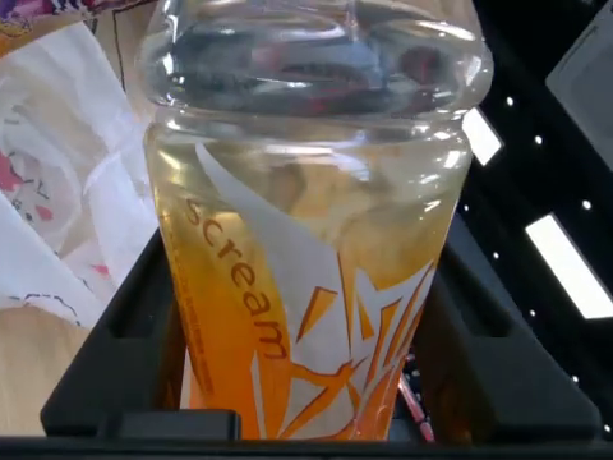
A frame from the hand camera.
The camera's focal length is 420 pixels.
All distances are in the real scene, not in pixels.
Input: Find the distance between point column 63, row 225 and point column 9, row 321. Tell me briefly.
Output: Straight line: 110 mm.
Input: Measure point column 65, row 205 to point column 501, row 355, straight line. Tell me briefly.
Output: Straight line: 366 mm.
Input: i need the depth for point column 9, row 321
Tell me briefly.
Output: 246 mm or so.
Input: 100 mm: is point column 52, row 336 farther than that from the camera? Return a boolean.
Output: true
